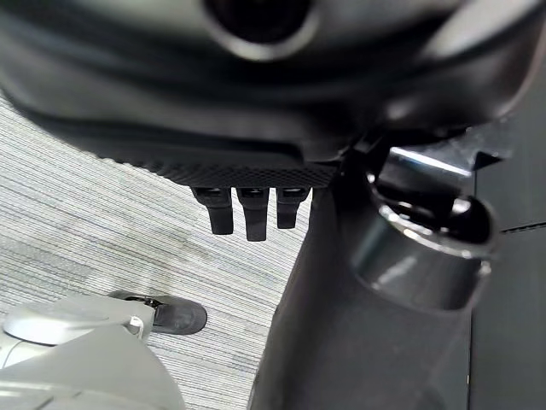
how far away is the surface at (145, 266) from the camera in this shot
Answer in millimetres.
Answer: About 540 millimetres from the camera.
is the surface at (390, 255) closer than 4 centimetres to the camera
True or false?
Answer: False
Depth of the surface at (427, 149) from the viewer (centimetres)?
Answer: Its depth is about 6.3 centimetres.
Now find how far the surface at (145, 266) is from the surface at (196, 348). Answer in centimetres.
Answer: Roughly 21.1 centimetres in a straight line.
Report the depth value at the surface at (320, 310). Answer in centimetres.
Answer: Estimated at 8.1 centimetres.
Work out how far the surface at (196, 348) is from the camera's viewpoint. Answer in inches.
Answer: The depth is 22.3 inches.
